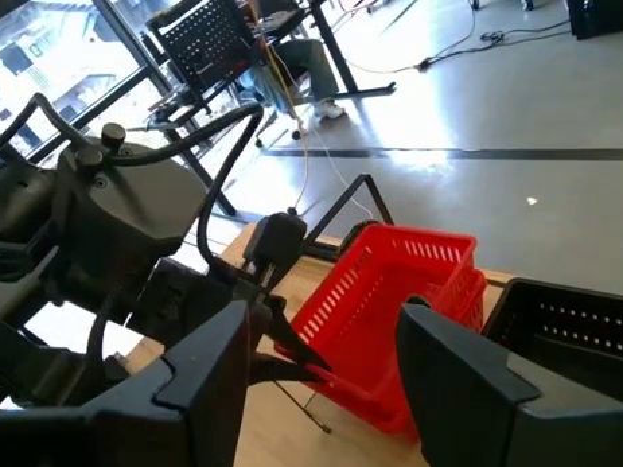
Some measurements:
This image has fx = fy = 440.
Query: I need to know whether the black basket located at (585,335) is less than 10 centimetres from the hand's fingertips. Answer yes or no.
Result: No
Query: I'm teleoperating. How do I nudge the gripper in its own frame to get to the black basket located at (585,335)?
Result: 21.2 centimetres right, 12.0 centimetres down, 18.1 centimetres forward
